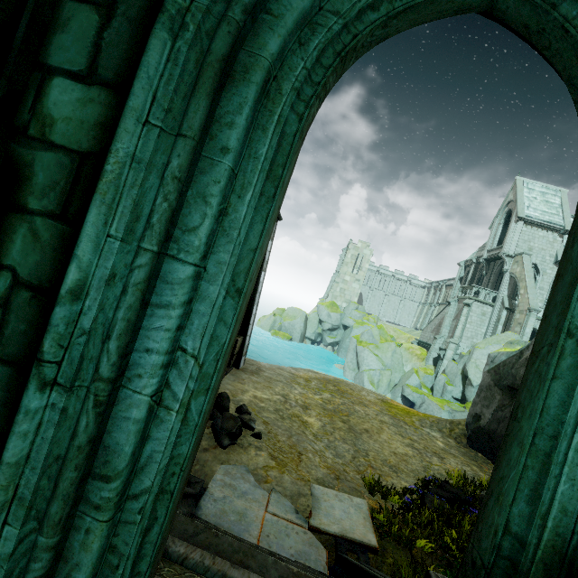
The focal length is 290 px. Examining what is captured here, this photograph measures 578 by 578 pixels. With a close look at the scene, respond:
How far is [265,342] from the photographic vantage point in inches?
1893

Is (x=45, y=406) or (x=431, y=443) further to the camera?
(x=431, y=443)

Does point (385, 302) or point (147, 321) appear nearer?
point (147, 321)

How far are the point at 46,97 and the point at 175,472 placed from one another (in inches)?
63.0

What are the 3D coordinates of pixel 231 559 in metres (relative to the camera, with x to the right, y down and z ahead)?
(-0.50, 2.34, 2.50)

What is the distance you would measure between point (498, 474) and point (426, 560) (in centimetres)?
476

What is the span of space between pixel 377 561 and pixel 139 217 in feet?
17.6

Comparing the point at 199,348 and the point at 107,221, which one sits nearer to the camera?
the point at 107,221

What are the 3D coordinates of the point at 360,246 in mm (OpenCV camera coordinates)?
(13850, -8275, 55750)

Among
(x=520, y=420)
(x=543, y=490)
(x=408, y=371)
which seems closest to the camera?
(x=543, y=490)

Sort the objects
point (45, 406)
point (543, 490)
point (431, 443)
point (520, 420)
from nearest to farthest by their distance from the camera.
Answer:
point (45, 406) → point (543, 490) → point (520, 420) → point (431, 443)

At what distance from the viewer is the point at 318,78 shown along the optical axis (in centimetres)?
131

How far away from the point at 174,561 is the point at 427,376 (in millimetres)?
33019

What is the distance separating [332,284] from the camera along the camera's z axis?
5559 cm

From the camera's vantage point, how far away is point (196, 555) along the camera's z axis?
7.57 ft

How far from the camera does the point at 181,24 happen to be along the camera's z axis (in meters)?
1.04

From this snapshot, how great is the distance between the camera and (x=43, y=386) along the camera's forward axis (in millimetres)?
993

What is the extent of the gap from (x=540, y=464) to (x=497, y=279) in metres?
40.1

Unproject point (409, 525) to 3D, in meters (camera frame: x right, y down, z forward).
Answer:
(2.01, 3.93, 4.81)

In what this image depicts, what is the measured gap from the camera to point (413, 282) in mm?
66875

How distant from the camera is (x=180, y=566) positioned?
222 cm

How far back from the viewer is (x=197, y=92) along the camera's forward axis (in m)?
1.04

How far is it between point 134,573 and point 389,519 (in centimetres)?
471
